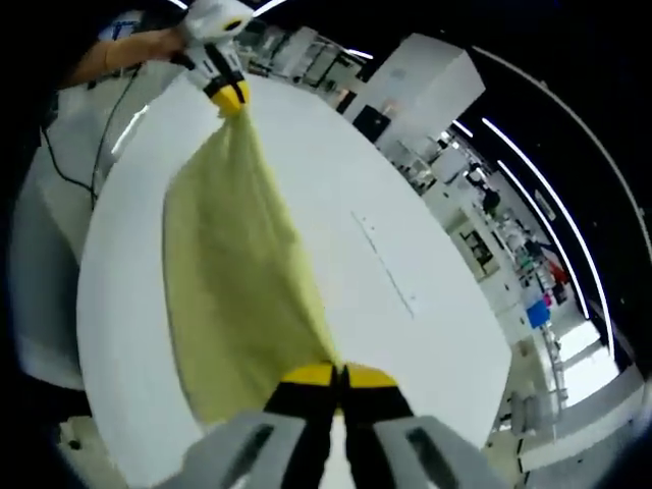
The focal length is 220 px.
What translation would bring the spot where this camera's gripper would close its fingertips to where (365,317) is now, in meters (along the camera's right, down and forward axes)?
(0.037, 0.036, 0.205)

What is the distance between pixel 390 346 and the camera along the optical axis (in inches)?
12.74

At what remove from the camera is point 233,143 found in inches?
7.00

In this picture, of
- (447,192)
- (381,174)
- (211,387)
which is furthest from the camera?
(447,192)

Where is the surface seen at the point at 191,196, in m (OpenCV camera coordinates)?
(-0.167, -0.075, 0.201)

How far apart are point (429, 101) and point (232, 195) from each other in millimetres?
2941

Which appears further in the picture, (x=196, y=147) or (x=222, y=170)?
(x=196, y=147)

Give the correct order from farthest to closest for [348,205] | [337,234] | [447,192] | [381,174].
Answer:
[447,192]
[381,174]
[348,205]
[337,234]

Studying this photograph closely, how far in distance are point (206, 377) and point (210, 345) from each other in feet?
0.114

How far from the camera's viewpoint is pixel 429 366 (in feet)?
1.119

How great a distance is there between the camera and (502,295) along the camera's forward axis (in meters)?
1.694

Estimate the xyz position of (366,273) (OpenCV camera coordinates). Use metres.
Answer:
(0.058, 0.025, 0.398)

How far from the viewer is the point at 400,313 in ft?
1.257

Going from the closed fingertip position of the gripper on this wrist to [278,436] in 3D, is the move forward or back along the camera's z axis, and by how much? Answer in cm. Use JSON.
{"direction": "back", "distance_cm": 8.1}

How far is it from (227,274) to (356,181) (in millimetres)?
559

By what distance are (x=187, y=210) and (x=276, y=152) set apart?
0.385 meters

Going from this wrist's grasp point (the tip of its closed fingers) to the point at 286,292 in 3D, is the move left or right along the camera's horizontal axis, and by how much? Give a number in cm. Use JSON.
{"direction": "left", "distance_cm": 4.2}

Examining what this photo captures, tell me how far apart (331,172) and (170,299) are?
0.527 metres

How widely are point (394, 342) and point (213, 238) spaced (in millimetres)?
308

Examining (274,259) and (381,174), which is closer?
(274,259)

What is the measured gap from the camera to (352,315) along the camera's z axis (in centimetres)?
32.4

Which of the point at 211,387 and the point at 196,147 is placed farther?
the point at 196,147

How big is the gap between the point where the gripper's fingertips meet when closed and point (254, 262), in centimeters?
9.1

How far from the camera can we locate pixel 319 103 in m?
1.306

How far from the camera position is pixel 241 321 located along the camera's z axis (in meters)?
0.151

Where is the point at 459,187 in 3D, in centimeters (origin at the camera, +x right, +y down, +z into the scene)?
(139.9, -81.2, 202.2)

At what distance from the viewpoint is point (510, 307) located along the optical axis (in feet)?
5.301
